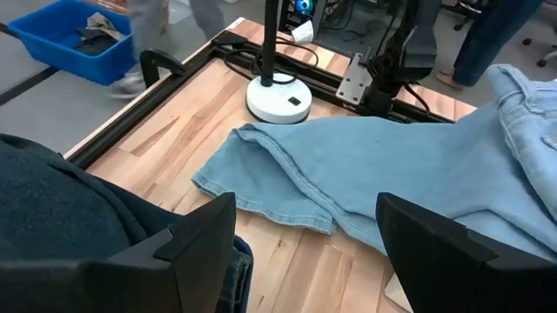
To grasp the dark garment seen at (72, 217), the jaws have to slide left.
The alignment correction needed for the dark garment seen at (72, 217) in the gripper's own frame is 15.7 centimetres to the left and 5.1 centimetres down.
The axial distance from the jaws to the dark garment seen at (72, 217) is 7.3 centimetres.
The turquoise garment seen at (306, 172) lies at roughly 42.2 centimetres from the camera.
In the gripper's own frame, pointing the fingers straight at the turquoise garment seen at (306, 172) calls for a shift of 2.7 centimetres to the right and 10.8 centimetres down.
